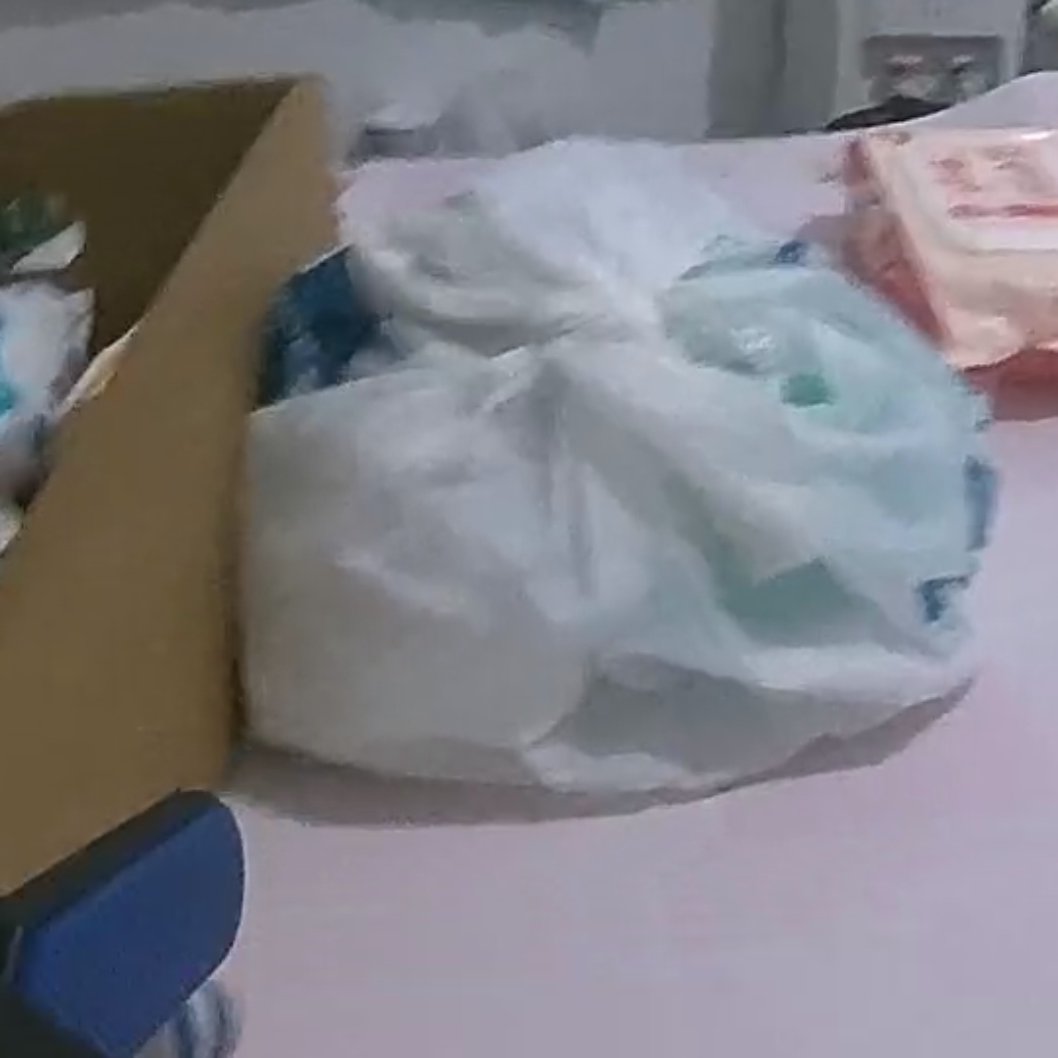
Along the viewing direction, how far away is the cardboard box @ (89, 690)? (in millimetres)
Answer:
274
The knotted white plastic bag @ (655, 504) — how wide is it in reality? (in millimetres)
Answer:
202
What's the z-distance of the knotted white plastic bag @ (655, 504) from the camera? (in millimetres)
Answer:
372
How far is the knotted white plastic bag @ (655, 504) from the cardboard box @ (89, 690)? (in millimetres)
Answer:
152
